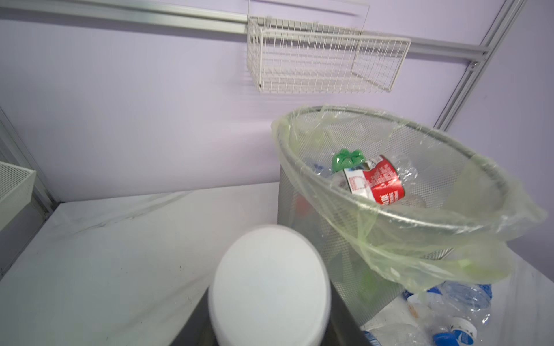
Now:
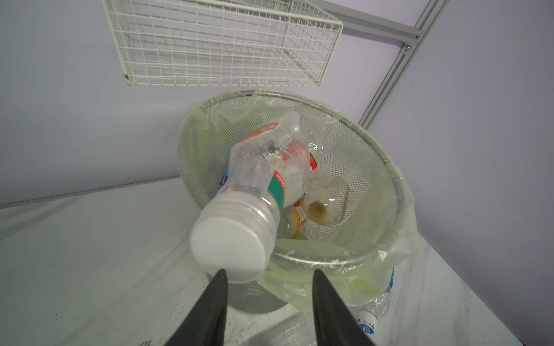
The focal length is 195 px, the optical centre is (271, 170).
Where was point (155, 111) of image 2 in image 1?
[250, 126]
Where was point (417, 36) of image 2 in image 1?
[485, 52]
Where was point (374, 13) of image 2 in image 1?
[435, 37]
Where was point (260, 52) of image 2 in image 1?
[332, 77]
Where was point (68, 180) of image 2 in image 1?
[185, 179]
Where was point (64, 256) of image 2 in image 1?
[183, 229]
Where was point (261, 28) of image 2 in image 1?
[334, 59]
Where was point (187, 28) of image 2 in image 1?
[282, 64]
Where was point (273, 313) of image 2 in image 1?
hidden
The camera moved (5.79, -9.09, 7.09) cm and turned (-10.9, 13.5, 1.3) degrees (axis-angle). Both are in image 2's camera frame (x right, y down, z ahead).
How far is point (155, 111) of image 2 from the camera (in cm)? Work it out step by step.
In image 1: (250, 126)
Lens distortion: small
Without the rotation = (250, 126) rotated by (10.9, -13.5, -1.3) degrees = (196, 82)
Shift in x = 196 − 155 = 41 px
Pixels from centre = 196 − 271 = -75 px
Depth = (focal length × move right − pixels from centre × move ahead) / shift = (195 × 5.79 − (-75) × 7.09) / 41 = (1129.05 − (-531.75)) / 41 = 1660.8 / 41 = 40.5 cm
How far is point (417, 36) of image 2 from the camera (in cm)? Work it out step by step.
In image 1: (485, 52)
Lens distortion: small, but non-square pixels can throw off triangulation
Estimated depth ≈ 55.1 cm
